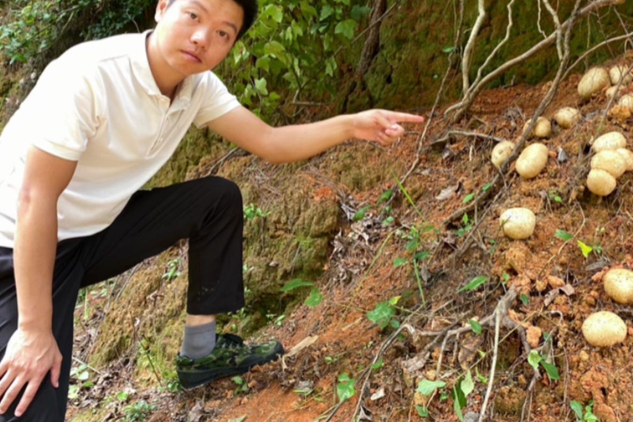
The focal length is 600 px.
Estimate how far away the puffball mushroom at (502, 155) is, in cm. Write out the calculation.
Edges: (510, 140), (492, 164)
Actual size ≈ 15.0 cm
Apparent size = sqrt((510 - 492)^2 + (164 - 140)^2) = 30 px
Depth = focal length * actual size / apparent size = 600 * 15.0 / 30 = 300.0 cm
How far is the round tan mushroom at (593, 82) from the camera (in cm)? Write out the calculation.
Edges: (577, 93), (607, 70)
Actual size ≈ 19.7 cm
Apparent size = sqrt((607 - 577)^2 + (93 - 70)^2) = 38 px
Depth = focal length * actual size / apparent size = 600 * 19.7 / 38 = 311.1 cm
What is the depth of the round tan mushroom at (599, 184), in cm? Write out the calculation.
Edges: (585, 183), (616, 183)
Actual size ≈ 13.4 cm
Apparent size = 616 - 585 = 31 px
Depth = focal length * actual size / apparent size = 600 * 13.4 / 31 = 259.4 cm
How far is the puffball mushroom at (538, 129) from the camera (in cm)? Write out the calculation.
Edges: (523, 127), (552, 127)
Actual size ≈ 14.8 cm
Apparent size = 552 - 523 = 29 px
Depth = focal length * actual size / apparent size = 600 * 14.8 / 29 = 306.2 cm
